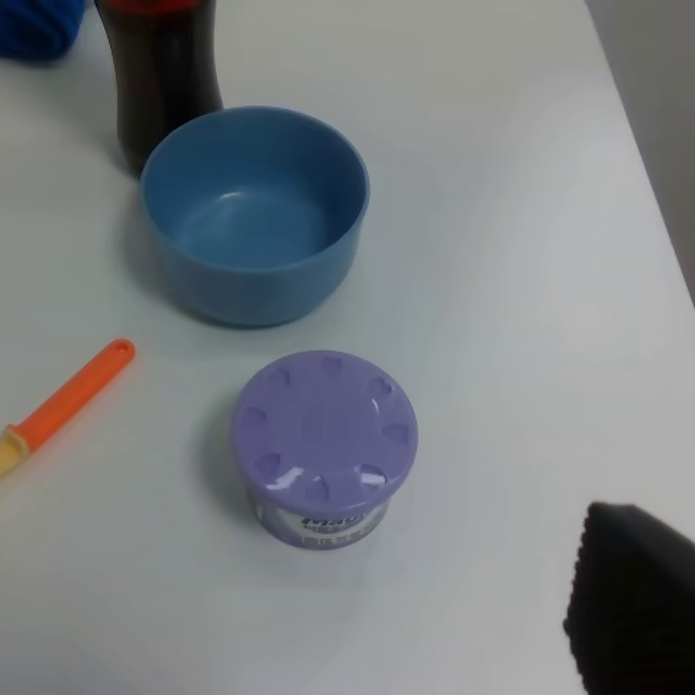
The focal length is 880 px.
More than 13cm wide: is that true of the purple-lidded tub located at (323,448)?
No

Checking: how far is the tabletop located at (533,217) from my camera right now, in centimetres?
50.5

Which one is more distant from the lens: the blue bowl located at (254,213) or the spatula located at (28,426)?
blue bowl

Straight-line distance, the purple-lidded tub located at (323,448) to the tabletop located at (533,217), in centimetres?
23.2

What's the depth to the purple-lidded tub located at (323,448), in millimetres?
352

